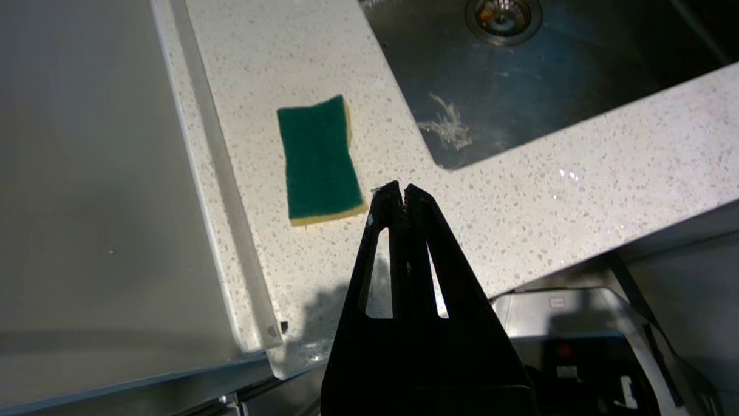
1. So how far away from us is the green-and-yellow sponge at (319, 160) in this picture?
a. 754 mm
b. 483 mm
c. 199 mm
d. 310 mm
d
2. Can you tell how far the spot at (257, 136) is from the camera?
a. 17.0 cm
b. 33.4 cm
b
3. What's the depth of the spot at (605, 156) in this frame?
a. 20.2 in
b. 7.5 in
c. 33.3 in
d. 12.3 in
d
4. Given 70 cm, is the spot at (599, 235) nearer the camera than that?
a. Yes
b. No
a
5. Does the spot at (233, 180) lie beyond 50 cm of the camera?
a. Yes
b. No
b
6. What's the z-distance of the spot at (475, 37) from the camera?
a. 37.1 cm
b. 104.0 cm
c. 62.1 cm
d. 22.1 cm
c
